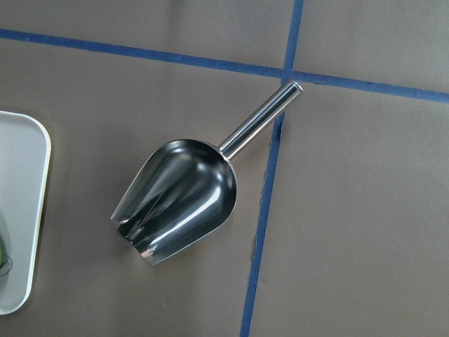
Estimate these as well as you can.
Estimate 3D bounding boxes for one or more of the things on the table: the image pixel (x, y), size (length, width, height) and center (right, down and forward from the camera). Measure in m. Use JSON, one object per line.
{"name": "stainless steel scoop", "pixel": [187, 188], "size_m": [0.228, 0.094, 0.056], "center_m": [-0.016, 0.003, 0.330]}

